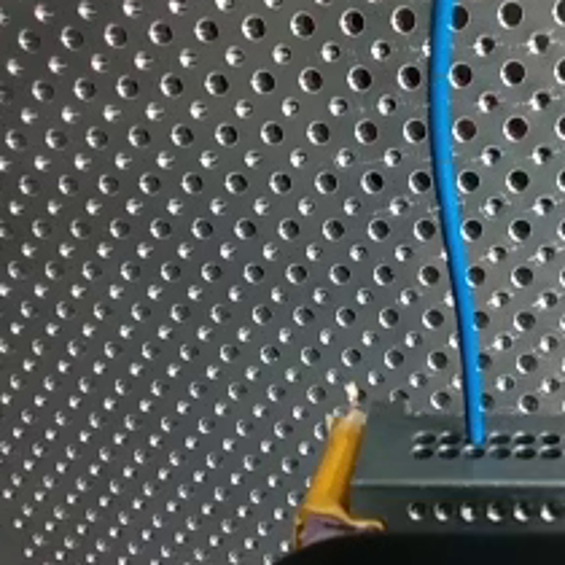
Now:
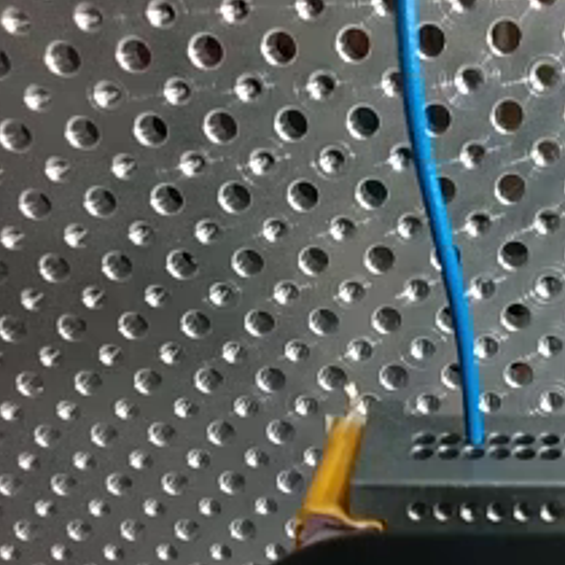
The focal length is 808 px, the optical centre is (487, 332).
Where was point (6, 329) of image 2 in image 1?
[258, 313]
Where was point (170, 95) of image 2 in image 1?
[388, 158]
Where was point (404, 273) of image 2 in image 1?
[540, 286]
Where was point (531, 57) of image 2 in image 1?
out of view
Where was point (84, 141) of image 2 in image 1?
[326, 186]
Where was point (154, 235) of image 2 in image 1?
[367, 252]
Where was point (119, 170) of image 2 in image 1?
[348, 207]
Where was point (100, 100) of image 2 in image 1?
[341, 160]
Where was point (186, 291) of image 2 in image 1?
[385, 293]
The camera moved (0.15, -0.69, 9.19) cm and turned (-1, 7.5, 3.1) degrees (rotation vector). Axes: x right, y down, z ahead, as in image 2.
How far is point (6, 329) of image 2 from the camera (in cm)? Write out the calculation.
Match in image 1: (258, 313)
Lens distortion: small
Without the rotation = (258, 313) rotated by (1, -7.5, -3.1) degrees = (137, 314)
Disparity in x = 137 − 6 = 131 px
Pixels from centre = 137 − 487 = -350 px
Depth = (focal length × move right − pixels from centre × move ahead) ÷ disparity = (808 × 0.15 − (-350) × 9.19) ÷ 131 = (121.2 − (-3216.5)) ÷ 131 = 3337.7 ÷ 131 = 25.5 cm
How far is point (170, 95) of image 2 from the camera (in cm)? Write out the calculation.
Match in image 1: (388, 158)
Lens distortion: small
Without the rotation = (388, 158) rotated by (1, -7.5, -3.1) degrees = (268, 147)
Disparity in x = 268 − 170 = 98 px
Pixels from centre = 268 − 487 = -219 px
Depth = (focal length × move right − pixels from centre × move ahead) ÷ disparity = (808 × 0.15 − (-219) × 9.19) ÷ 98 = (121.2 − (-2012.61)) ÷ 98 = 2133.81 ÷ 98 = 21.8 cm
